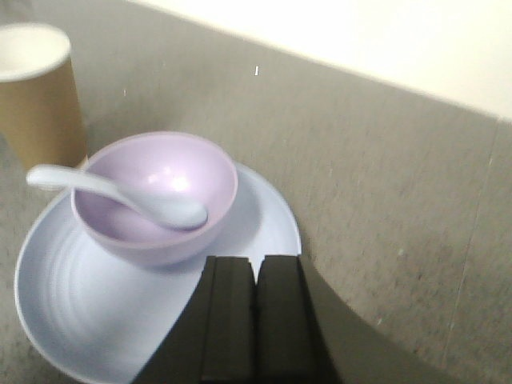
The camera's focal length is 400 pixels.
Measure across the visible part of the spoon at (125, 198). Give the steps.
Actual span: about 15.1 cm
Edges: (26, 175), (206, 218)
Span in pixels = sqrt((206 - 26)^2 + (218 - 175)^2) = 185 px
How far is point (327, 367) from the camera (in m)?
0.07
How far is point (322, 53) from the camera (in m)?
0.63
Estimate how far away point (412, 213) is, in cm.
41.3
